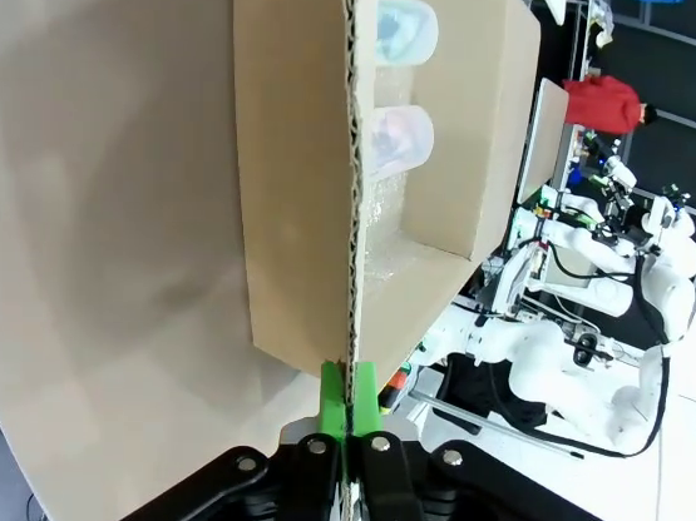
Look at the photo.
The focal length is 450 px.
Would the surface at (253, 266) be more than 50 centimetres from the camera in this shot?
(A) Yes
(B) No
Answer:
(B) No
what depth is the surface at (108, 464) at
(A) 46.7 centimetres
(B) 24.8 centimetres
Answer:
(B) 24.8 centimetres
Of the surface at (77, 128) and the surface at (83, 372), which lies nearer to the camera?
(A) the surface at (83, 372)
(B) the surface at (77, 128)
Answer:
(B) the surface at (77, 128)
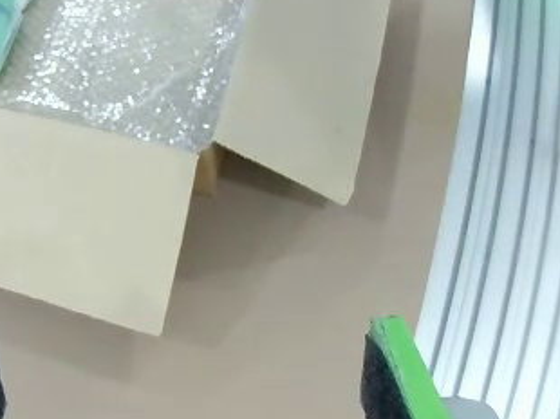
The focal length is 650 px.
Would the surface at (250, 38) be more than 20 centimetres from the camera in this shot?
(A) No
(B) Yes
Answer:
(B) Yes
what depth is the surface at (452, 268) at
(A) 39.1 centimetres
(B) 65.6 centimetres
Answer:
(B) 65.6 centimetres
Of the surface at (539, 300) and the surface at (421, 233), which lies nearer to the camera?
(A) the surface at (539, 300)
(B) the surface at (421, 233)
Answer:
(B) the surface at (421, 233)
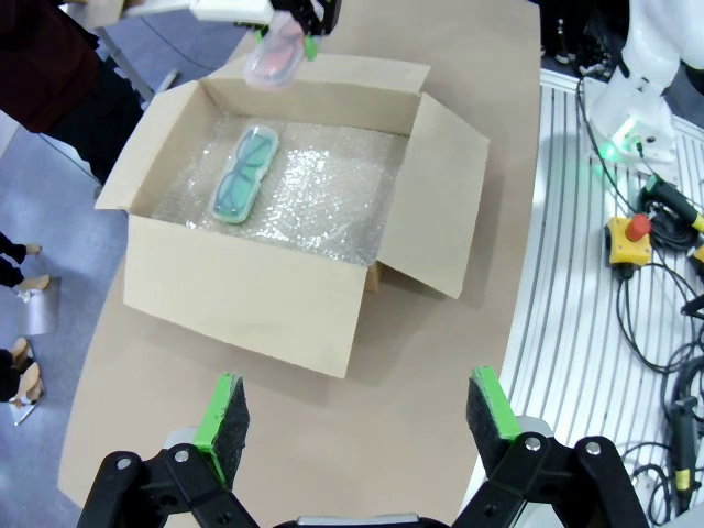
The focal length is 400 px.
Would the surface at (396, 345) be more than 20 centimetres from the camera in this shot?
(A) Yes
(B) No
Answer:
(A) Yes
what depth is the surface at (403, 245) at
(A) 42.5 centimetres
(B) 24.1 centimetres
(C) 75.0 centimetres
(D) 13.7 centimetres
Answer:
(A) 42.5 centimetres
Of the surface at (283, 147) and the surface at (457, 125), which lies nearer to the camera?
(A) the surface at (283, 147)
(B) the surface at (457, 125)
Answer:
(B) the surface at (457, 125)
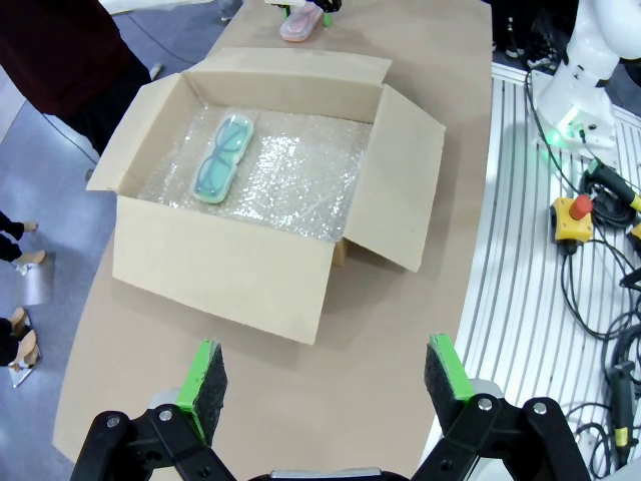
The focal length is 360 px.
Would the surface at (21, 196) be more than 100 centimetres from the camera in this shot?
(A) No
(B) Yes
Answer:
(B) Yes
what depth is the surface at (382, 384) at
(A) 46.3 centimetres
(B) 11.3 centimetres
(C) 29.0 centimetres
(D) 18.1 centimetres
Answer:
(A) 46.3 centimetres
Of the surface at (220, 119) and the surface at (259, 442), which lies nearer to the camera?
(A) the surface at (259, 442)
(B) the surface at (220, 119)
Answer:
(A) the surface at (259, 442)
